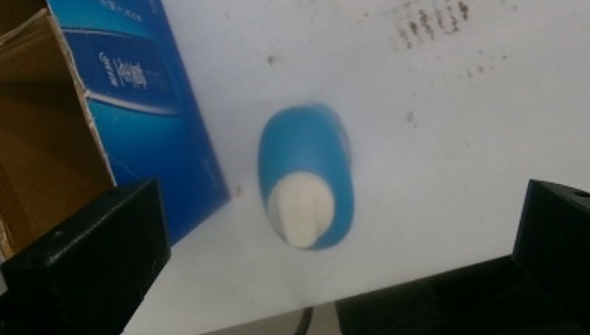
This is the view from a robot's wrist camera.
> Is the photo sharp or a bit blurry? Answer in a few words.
A bit blurry
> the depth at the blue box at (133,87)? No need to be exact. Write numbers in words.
twenty-six centimetres
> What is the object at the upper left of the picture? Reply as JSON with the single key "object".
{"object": "open cardboard box"}
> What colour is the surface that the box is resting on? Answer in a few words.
White, with some dark marks
